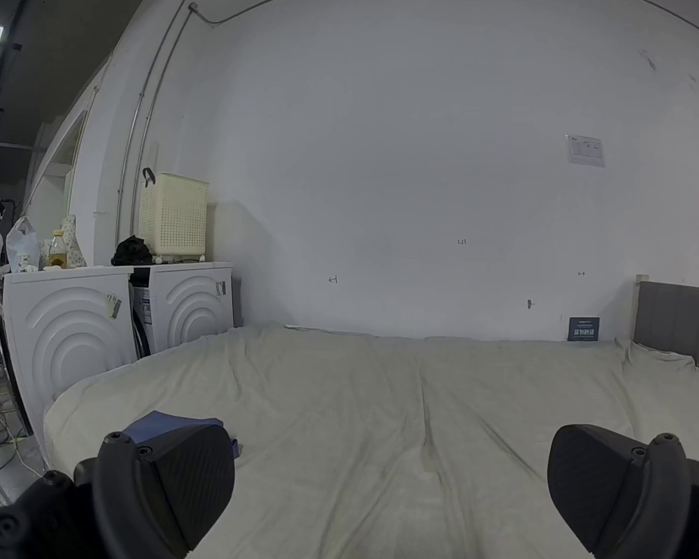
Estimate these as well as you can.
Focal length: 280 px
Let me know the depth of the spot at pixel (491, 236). 117.3 centimetres.
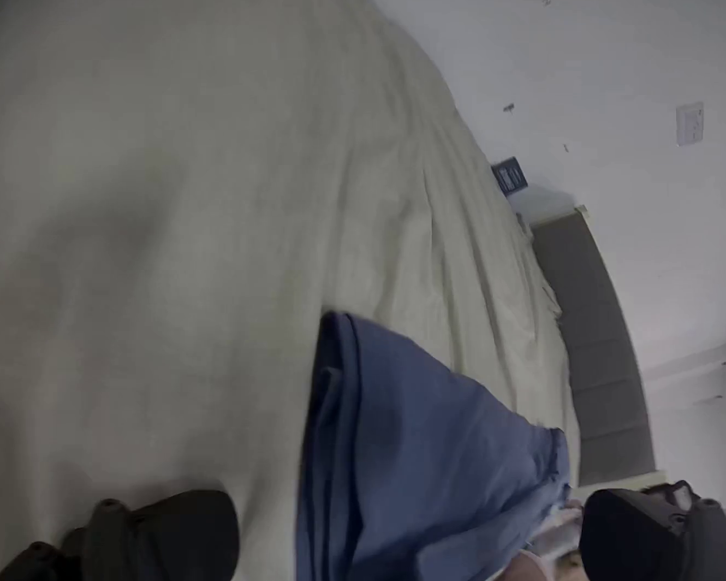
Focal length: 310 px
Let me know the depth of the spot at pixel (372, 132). 24.5 centimetres.
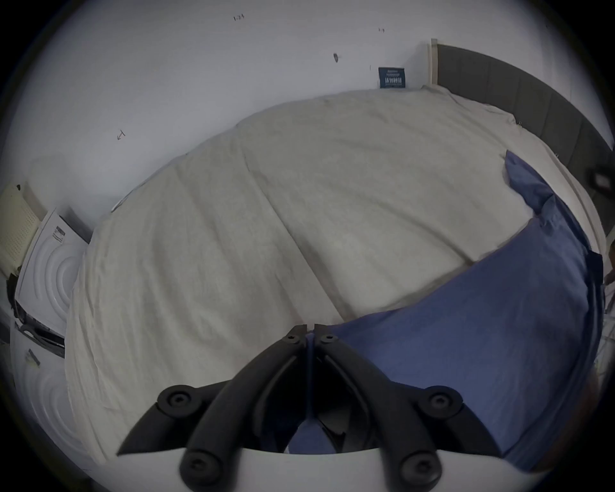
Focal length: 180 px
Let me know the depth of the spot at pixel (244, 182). 27.0 centimetres.
